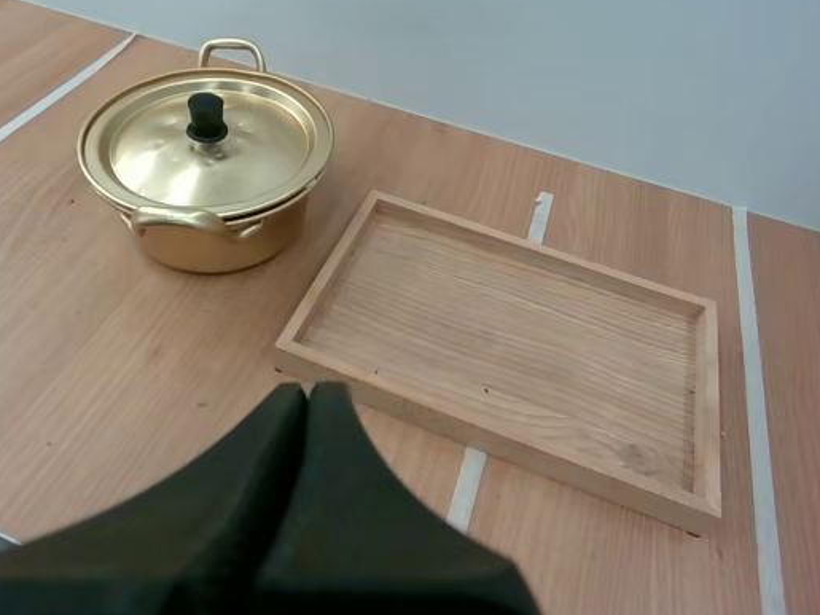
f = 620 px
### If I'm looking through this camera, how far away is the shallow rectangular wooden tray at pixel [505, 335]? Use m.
about 0.410m

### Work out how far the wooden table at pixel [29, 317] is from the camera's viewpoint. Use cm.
about 39.5cm

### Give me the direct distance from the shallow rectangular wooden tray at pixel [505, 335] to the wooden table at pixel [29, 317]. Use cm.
about 31.0cm

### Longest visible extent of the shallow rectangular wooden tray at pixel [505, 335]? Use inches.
about 10.2in

